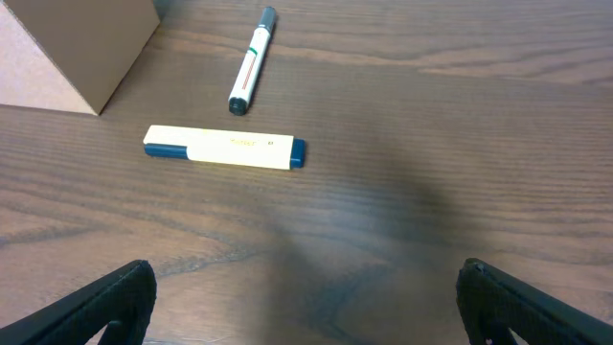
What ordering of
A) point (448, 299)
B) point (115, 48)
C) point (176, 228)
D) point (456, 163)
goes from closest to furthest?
point (448, 299) < point (176, 228) < point (456, 163) < point (115, 48)

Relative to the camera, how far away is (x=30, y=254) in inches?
7.66

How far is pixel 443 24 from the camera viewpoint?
1.048 ft

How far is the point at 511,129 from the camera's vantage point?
0.246 metres

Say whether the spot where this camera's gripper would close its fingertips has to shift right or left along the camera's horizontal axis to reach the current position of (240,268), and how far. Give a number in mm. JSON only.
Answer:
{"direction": "left", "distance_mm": 38}

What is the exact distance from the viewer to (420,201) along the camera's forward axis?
0.698 ft

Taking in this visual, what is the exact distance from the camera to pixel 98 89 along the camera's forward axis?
0.826ft

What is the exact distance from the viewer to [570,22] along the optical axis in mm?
320

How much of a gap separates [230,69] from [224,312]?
206mm

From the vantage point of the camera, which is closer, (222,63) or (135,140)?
(135,140)

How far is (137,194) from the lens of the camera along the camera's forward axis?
0.217 metres

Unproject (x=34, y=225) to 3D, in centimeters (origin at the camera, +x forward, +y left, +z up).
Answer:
(20.5, 17.9, -3.6)

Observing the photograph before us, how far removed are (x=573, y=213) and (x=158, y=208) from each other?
0.281 metres

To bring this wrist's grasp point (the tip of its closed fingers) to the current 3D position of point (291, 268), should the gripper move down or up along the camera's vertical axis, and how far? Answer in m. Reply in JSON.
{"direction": "down", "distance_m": 0.025}

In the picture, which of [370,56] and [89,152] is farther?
[370,56]

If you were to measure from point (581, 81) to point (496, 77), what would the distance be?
7.3 centimetres

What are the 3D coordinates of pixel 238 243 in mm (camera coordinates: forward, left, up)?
(198, 42, -46)

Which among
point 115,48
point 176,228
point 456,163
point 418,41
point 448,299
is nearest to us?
point 448,299

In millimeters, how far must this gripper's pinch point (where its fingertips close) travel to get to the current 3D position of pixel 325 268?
99

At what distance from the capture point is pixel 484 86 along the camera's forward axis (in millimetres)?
271

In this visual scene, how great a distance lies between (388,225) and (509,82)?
0.185 m

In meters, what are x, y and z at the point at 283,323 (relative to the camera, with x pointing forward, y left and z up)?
(0.173, 0.011, -0.085)

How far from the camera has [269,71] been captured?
28.3 centimetres

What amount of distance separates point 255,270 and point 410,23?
288mm

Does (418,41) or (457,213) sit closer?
(457,213)

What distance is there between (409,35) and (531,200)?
0.191 metres

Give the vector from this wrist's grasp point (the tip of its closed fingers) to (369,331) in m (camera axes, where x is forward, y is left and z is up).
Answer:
(0.076, -0.036, -0.054)
